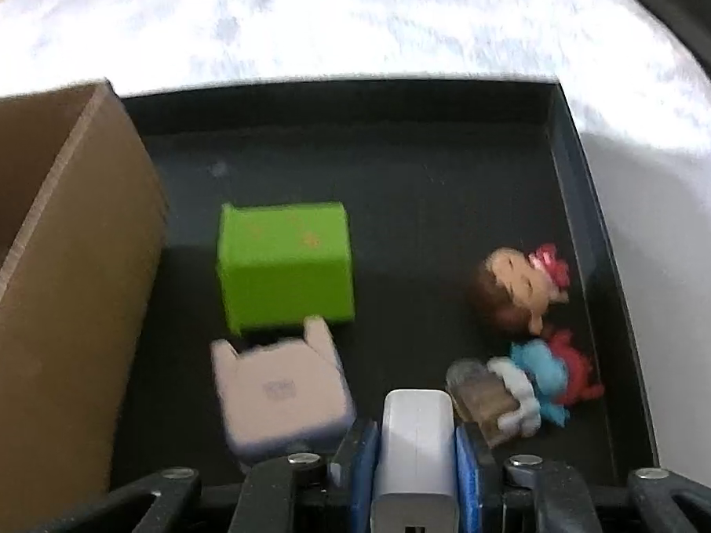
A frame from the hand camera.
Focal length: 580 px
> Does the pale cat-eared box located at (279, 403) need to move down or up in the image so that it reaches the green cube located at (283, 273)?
up
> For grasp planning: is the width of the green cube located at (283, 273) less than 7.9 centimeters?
yep
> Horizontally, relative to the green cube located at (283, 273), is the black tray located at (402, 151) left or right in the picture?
right
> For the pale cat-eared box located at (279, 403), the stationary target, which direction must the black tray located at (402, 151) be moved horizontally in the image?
left
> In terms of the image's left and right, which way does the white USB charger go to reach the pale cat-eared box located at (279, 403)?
left
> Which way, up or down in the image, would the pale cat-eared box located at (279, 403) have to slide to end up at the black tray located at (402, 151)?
up
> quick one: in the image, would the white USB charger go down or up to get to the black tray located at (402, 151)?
up
